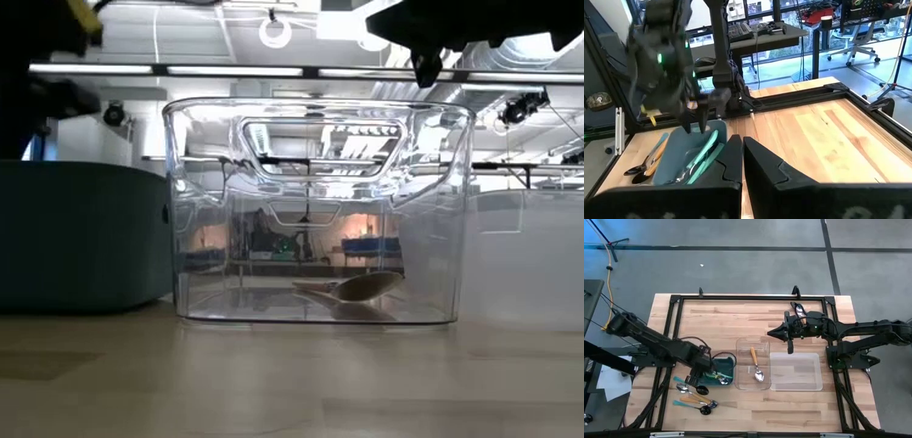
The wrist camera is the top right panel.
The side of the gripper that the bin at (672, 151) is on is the left.
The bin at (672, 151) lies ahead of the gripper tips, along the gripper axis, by 0.31 m.
